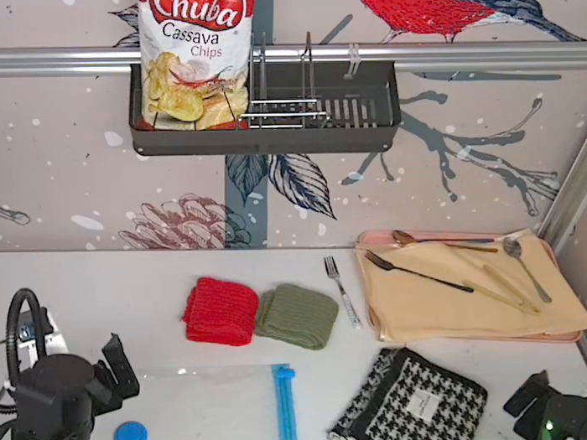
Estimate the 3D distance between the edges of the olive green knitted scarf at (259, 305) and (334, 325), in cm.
13.8
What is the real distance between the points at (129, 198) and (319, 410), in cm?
55.5
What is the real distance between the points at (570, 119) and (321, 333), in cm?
59.3
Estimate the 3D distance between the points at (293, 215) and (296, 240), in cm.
5.4
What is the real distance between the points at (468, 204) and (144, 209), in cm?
65.3
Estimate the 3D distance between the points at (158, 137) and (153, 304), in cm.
34.4
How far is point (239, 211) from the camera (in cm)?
123.2
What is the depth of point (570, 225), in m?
1.199
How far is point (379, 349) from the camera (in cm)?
107.0
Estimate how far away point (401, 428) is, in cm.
94.2
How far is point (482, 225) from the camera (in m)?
1.240
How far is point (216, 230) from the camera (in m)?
1.264
